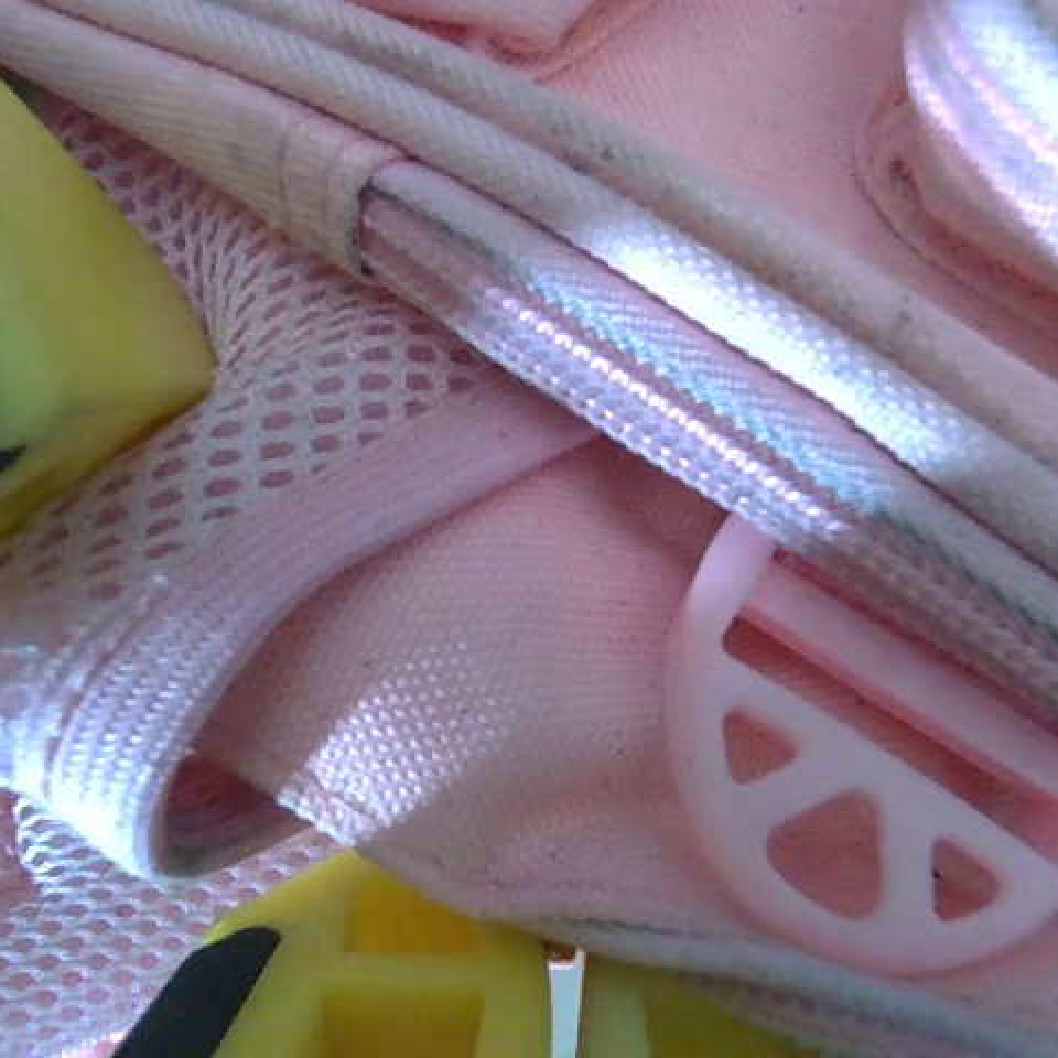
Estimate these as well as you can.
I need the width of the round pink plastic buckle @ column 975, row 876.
~3.2cm.

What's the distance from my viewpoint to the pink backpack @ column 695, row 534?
~7.4cm.

